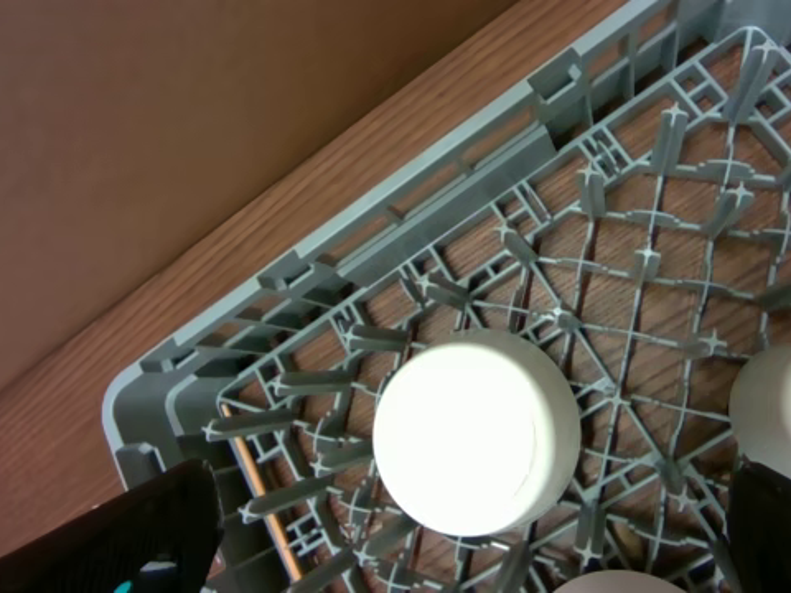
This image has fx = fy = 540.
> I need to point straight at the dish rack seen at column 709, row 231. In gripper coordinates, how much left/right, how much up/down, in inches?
Shift 5.7 in to the right and 1.2 in down.
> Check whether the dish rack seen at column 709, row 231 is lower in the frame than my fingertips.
No.
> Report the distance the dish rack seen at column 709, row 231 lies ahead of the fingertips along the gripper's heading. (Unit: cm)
24.5 cm along the approach axis.
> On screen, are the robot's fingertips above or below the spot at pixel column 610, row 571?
In the photo, the robot's fingertips are above the spot at pixel column 610, row 571.
